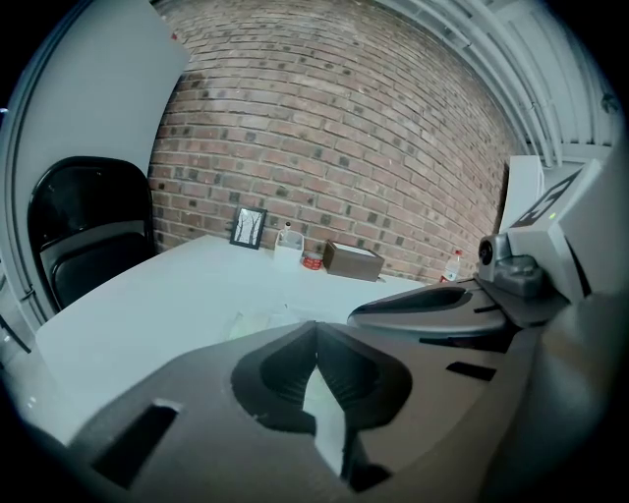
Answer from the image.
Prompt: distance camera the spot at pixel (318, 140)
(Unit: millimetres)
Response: 474 millimetres from the camera.

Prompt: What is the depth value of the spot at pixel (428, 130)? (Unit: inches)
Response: It's 19.2 inches away.

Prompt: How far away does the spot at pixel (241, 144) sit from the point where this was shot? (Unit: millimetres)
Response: Approximately 442 millimetres.

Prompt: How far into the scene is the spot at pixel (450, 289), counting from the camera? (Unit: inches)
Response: Roughly 3.3 inches from the viewpoint.

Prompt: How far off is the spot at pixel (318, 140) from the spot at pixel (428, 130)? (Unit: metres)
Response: Best guess: 0.561 metres.

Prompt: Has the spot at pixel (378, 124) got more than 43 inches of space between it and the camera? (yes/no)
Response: no

